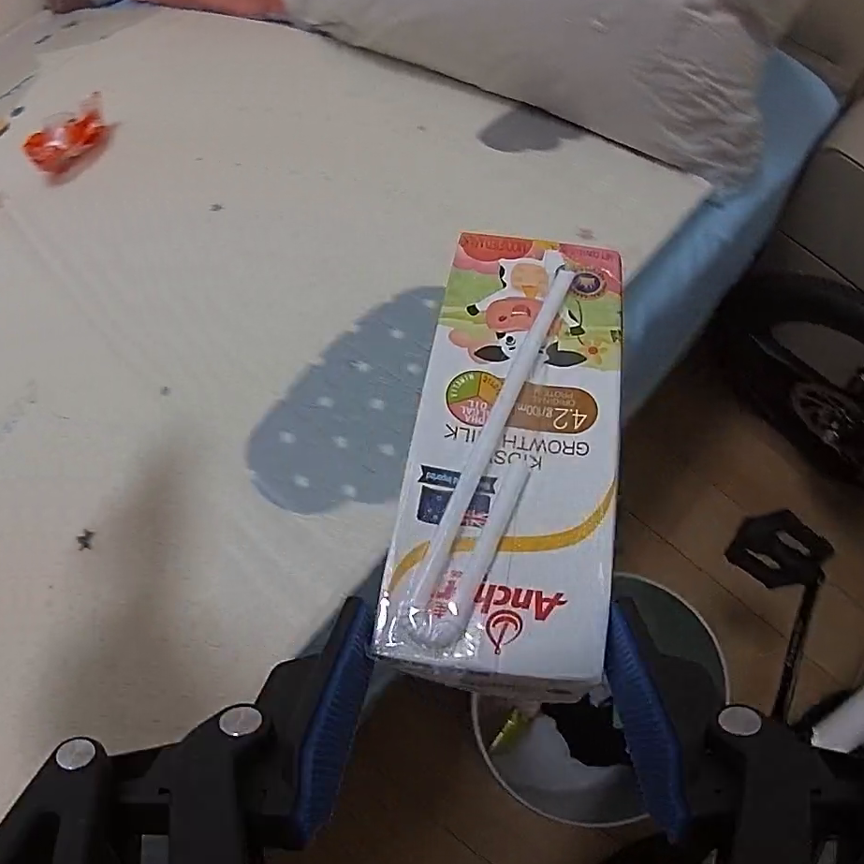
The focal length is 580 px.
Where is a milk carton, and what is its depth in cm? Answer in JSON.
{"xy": [517, 447], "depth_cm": 13.0}
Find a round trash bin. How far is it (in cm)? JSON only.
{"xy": [587, 794], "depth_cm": 61.3}
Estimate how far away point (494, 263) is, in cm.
15.0
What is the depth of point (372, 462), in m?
0.282
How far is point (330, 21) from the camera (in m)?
0.449
